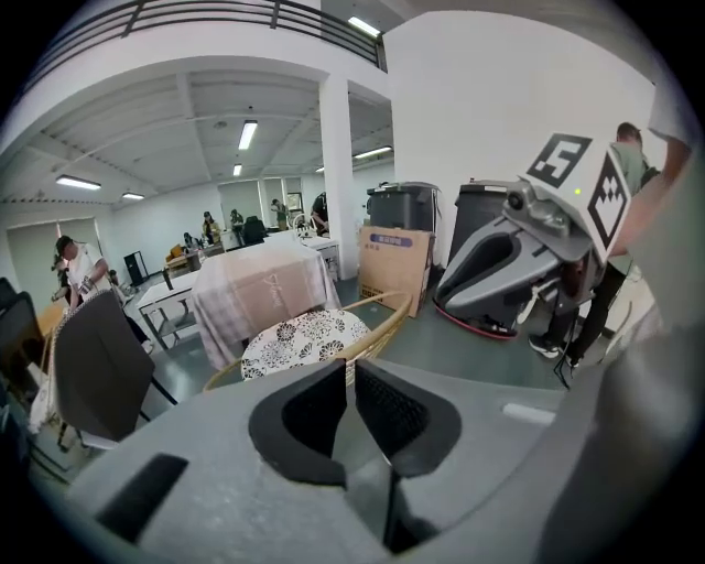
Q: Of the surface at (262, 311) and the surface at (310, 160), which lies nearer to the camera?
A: the surface at (262, 311)
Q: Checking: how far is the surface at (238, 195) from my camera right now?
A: roughly 15.0 ft
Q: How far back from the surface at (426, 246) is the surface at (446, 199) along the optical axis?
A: roughly 1.7 ft
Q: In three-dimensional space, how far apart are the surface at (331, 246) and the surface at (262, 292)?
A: roughly 4.0 ft
